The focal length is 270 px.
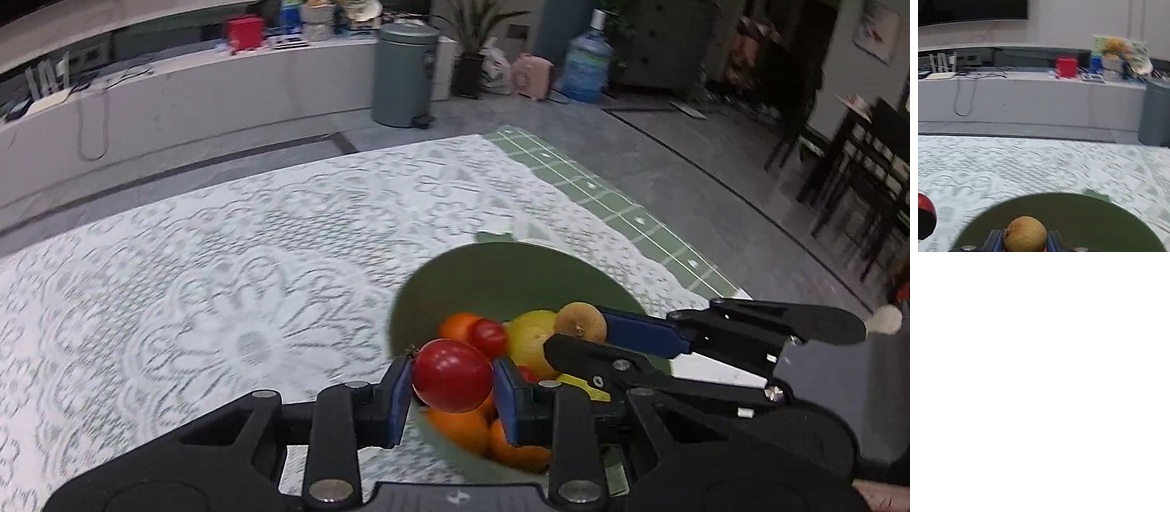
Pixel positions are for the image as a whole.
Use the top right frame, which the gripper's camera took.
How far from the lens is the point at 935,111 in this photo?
180.7 centimetres

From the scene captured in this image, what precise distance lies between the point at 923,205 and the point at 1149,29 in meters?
2.014

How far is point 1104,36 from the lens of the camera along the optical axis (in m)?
1.837

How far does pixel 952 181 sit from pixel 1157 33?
1.866 m

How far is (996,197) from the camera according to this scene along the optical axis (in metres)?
0.410

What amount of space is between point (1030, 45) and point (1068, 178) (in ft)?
5.186

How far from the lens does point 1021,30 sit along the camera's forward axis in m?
1.851

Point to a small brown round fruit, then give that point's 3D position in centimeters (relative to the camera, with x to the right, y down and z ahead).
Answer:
(1024,237), at (-1.0, 5.6, 12.8)

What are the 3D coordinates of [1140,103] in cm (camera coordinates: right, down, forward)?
(63.7, -16.5, 173.6)

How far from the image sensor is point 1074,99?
5.758ft

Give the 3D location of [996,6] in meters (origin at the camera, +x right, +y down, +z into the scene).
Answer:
(-0.304, -0.823, 1.710)

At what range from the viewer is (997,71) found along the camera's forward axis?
76.39 inches

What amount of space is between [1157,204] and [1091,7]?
65.97 inches

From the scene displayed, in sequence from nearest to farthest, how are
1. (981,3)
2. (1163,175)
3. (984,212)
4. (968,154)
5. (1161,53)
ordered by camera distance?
(984,212) → (1163,175) → (968,154) → (981,3) → (1161,53)

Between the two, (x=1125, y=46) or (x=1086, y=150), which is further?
(x=1125, y=46)

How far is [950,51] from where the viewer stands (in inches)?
75.18

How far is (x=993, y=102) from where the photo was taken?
177.9cm

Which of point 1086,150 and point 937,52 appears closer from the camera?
point 1086,150
